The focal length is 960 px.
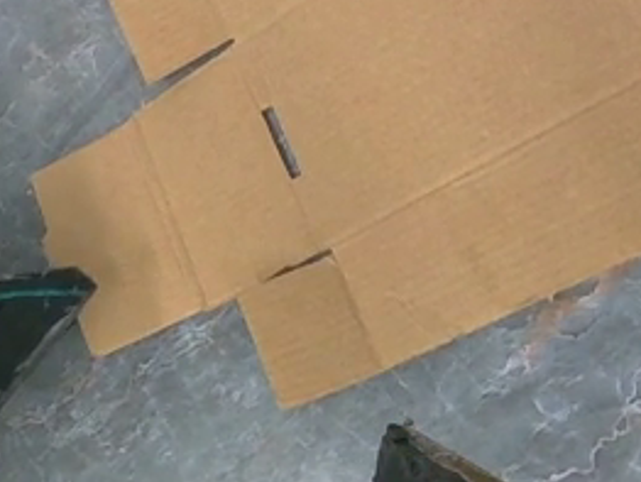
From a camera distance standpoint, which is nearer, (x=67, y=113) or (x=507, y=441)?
(x=507, y=441)

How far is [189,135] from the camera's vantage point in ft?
1.247

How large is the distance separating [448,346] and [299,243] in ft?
0.215

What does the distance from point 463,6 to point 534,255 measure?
8.9cm

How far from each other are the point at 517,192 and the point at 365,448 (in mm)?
100

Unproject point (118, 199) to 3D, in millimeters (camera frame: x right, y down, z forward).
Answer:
(-82, -17, 386)

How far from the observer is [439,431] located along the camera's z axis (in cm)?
33.0

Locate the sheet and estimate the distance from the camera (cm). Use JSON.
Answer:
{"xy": [510, 45], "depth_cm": 33.8}

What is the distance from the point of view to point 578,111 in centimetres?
32.7

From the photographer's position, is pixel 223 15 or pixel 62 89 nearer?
pixel 223 15

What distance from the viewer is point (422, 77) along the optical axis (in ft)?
1.142

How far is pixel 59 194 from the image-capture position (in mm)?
392

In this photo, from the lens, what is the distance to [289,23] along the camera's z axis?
1.215 feet

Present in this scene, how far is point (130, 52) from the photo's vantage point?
399 millimetres

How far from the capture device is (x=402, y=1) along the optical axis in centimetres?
35.4

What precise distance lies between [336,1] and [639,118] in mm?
113

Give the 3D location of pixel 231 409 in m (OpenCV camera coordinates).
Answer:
(-0.034, 0.064, 0.360)

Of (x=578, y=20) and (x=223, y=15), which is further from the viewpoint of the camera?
(x=223, y=15)
